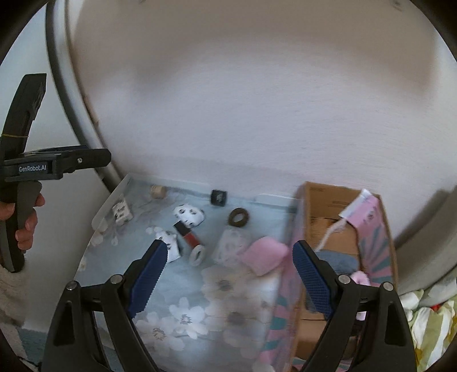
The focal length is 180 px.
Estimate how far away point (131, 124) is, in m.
0.323
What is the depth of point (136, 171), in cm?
44.3
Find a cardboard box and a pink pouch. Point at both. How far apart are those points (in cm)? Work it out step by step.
Cardboard box: pixel (343, 243), depth ~ 28.7 cm
Pink pouch: pixel (264, 255), depth ~ 26.7 cm
Difference across the image ~ 17.2 cm
Depth difference = 28.7 - 26.7 = 2.0 cm
Straight-line distance = sqrt(difference across the image**2 + depth difference**2) = sqrt(17.2**2 + 2.0**2) = 17.3 cm
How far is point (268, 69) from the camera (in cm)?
18.6
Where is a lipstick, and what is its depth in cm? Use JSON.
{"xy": [188, 233], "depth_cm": 33.1}
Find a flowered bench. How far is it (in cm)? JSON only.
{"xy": [200, 309], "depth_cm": 24.4}
